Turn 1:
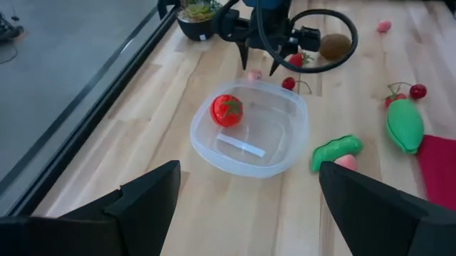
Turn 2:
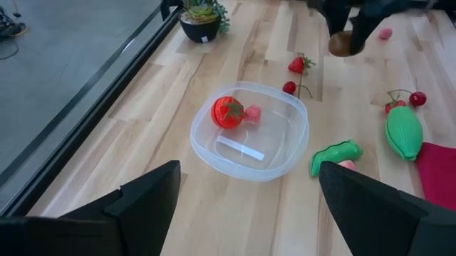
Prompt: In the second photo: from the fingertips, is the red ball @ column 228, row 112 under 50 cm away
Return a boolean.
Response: True

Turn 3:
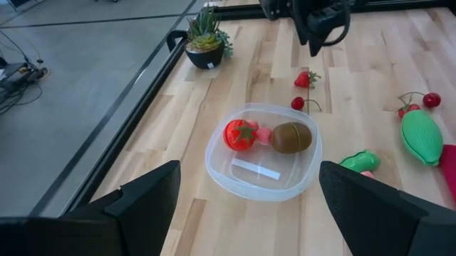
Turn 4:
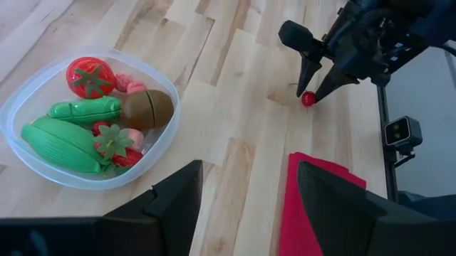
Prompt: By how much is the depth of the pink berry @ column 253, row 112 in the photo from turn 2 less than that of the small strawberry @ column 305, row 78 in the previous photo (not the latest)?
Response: 9.7 cm

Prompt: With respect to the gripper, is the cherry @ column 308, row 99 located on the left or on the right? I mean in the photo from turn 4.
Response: Right

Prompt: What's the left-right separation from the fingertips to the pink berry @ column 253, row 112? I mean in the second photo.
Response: Right 2.9 cm

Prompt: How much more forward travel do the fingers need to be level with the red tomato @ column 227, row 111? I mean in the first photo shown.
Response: 26.4 cm

